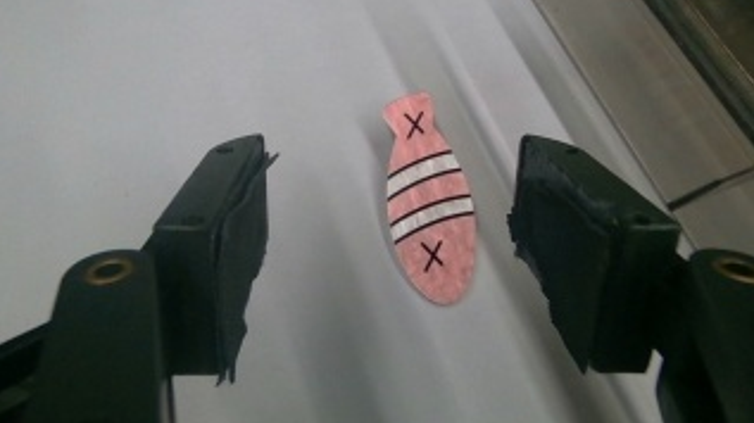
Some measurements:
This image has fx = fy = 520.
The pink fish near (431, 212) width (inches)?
Around 0.9 inches
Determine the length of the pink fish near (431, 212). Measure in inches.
Around 2.2 inches
